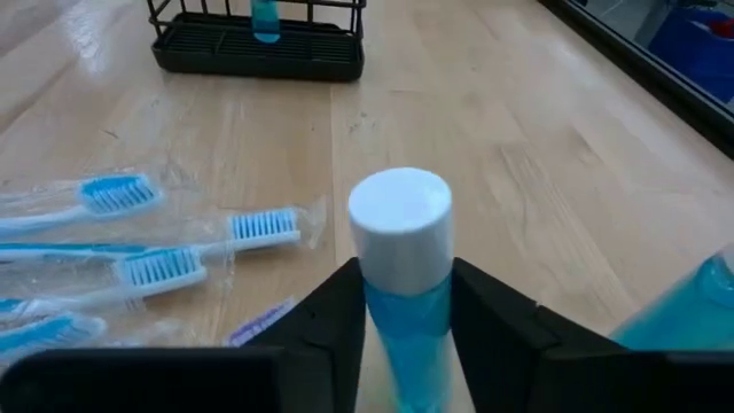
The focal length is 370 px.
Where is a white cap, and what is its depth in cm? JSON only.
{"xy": [401, 223], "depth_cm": 7.6}
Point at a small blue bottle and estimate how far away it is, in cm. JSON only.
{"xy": [686, 321], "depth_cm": 10.8}
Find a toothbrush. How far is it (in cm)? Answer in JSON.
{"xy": [118, 195], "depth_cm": 14.2}
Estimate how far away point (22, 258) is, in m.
0.146
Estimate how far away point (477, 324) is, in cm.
8.0
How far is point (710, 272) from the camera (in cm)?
10.4
